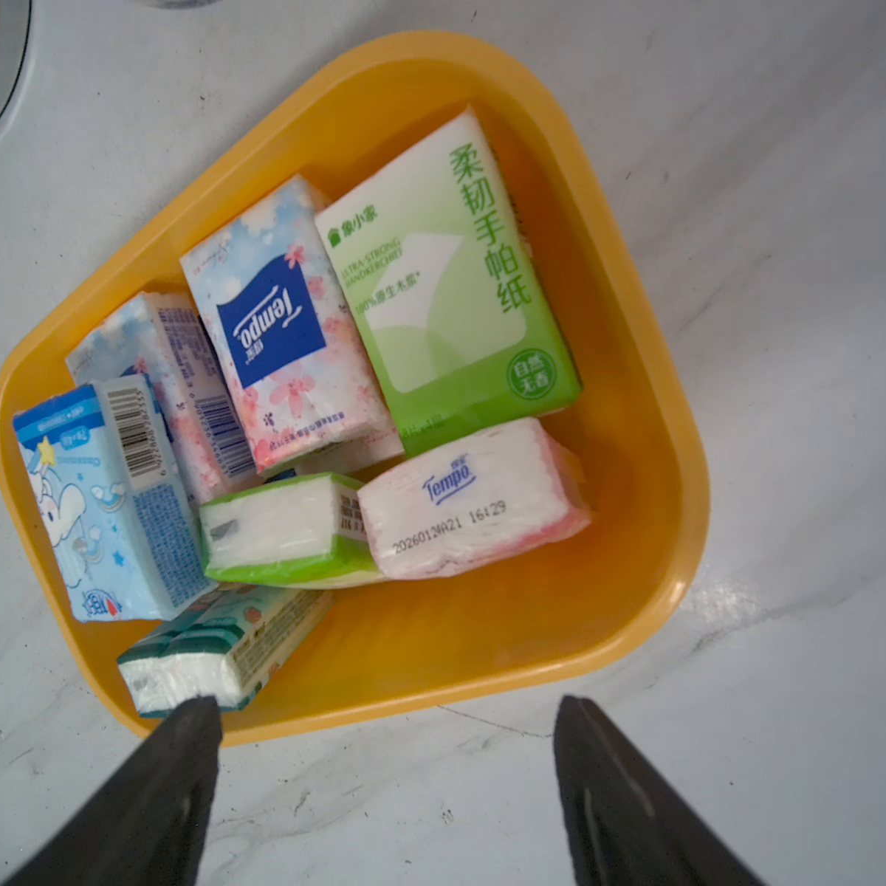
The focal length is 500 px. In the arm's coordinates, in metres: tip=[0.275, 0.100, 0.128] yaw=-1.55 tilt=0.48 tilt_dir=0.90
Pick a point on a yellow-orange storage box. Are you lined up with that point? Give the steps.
Yellow-orange storage box: at (463, 652)
Spot straight below the gripper: (495, 531)
Gap right in the image ≈ 0.000 m
Gap up in the image ≈ -0.021 m
Image right, in the arm's axes = (cos(yaw), sin(yaw)) = (cos(-1.55), sin(-1.55)) = (0.021, -1.000)
Image up, in the arm's axes = (-sin(yaw), cos(yaw)) = (1.000, 0.021)
Move = gap right × image right + gap up × image up = 0.000 × (0.021, -1.000) + (-0.021) × (1.000, 0.021) = (-0.021, 0.000) m
New position = tip + move = (0.275, 0.100) + (-0.021, 0.000) = (0.254, 0.100) m
Length of the move = √((-0.021)² + 0.000²) = 0.021 m
Lined up (within 0.02 m)? 0.021 ≥ 0.02, so no
